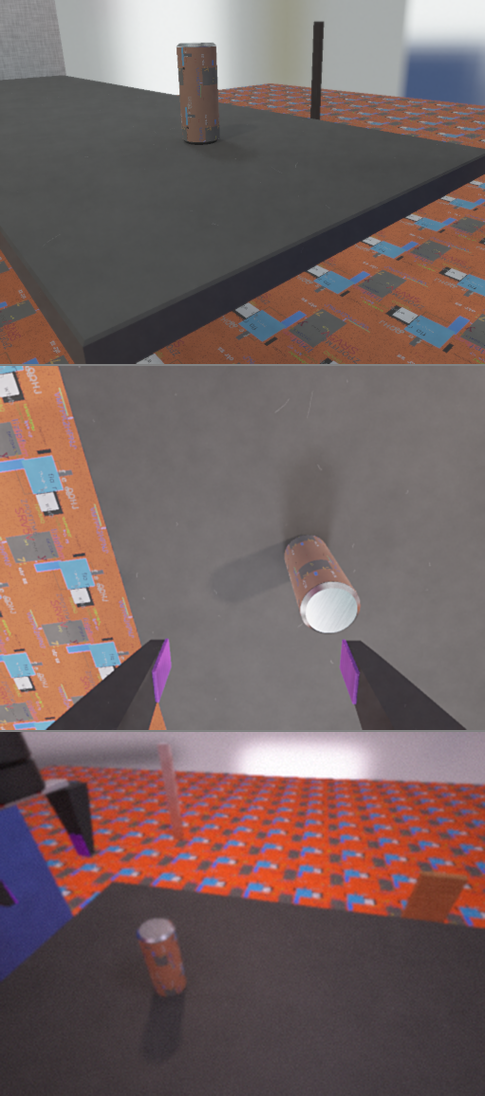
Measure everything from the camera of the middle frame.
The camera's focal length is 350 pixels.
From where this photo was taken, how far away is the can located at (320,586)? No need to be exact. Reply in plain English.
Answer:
It's about 0.30 metres away.
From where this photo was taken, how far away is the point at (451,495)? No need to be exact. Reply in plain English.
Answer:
It's about 0.41 metres away.
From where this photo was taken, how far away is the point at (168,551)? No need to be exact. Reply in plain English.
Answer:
It's about 0.43 metres away.
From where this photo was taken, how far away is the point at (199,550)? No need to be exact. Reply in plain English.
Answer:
It's about 0.43 metres away.
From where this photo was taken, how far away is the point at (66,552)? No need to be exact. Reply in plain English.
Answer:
It's about 1.12 metres away.
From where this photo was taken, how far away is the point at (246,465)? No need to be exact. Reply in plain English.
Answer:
It's about 0.39 metres away.
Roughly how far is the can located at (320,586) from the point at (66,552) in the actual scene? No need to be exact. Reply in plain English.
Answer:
Close to 1.03 metres.
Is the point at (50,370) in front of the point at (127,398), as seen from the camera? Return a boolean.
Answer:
false
